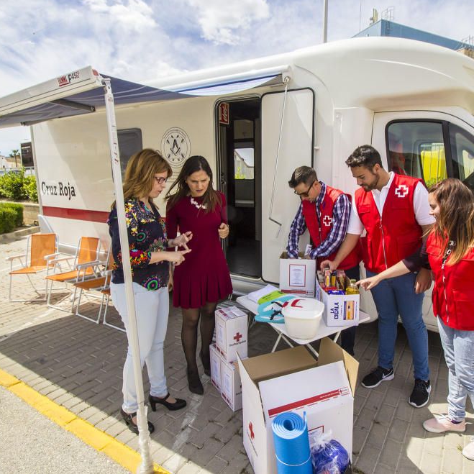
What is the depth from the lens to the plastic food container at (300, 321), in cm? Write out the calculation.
Edge pixels: (303, 297), (303, 340)
True size across the view ~ 26.9 cm
Size in the image = 340 - 297 = 43 px
Focal length ~ 370 px
Depth = focal length * true size / size in the image = 370 * 26.9 / 43 = 231.5 cm
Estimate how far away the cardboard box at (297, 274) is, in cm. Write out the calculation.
Edge pixels: (298, 258), (298, 293)
True size across the view ~ 27.6 cm
Size in the image = 293 - 258 = 35 px
Depth = focal length * true size / size in the image = 370 * 27.6 / 35 = 291.8 cm
